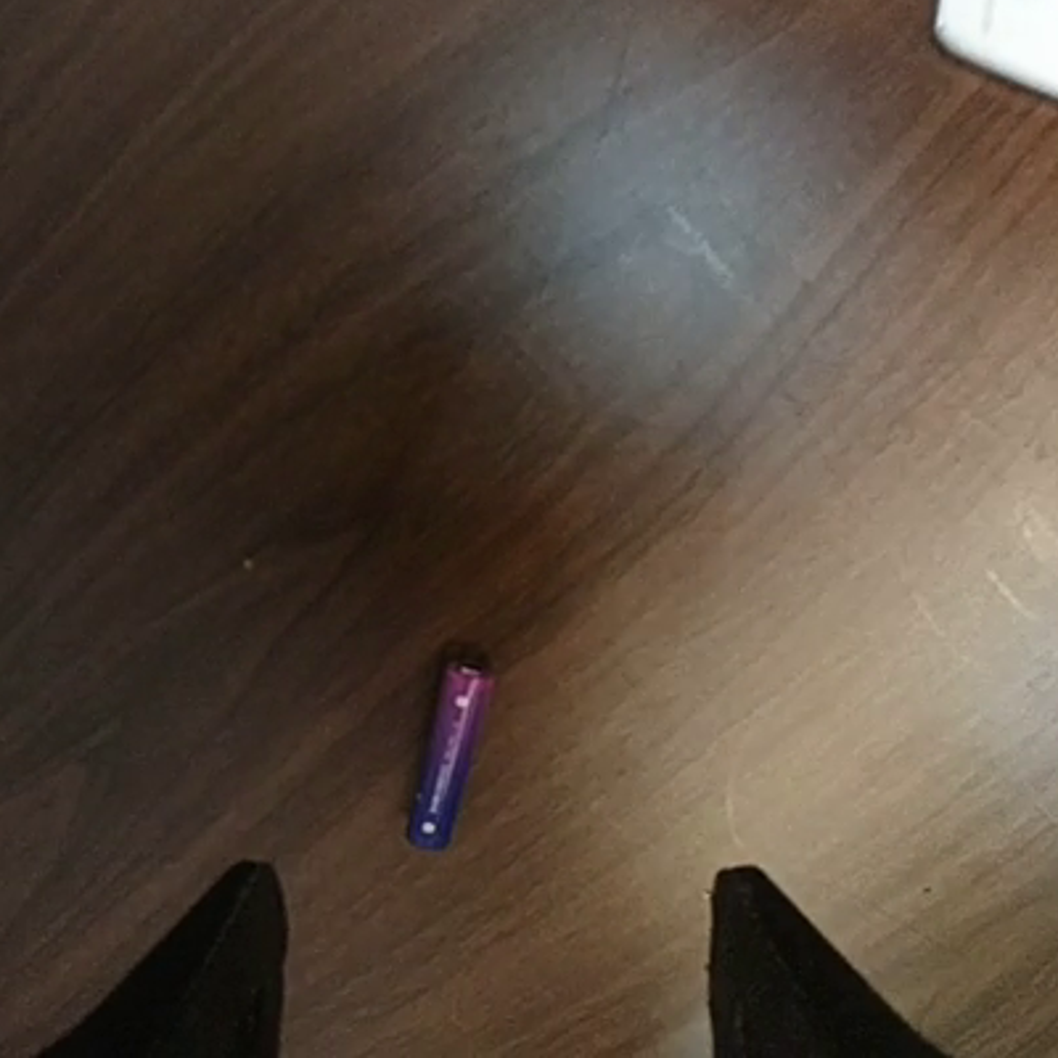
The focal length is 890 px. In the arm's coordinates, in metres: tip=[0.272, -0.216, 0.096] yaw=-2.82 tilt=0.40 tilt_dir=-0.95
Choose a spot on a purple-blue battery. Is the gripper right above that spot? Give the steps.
Purple-blue battery: at (466, 686)
Spot straight below the gripper: (551, 677)
Gap right in the picture ≈ -0.017 m
Gap up in the picture ≈ 0.000 m
Picture right, in the arm's axes = (cos(yaw), sin(yaw)) = (cos(-2.82), sin(-2.82)) = (-0.949, -0.316)
Picture up, in the arm's axes = (-sin(yaw), cos(yaw)) = (0.316, -0.949)
Move = gap right × picture right + gap up × picture up = -0.017 × (-0.949, -0.316) + 0.000 × (0.316, -0.949) = (0.016, 0.005) m
New position = tip + move = (0.272, -0.216) + (0.016, 0.005) = (0.288, -0.211) m
Distance to move = √(0.016² + 0.005²) = 0.017 m
Lined up (within 0.02 m)? 0.017 < 0.02, so yes
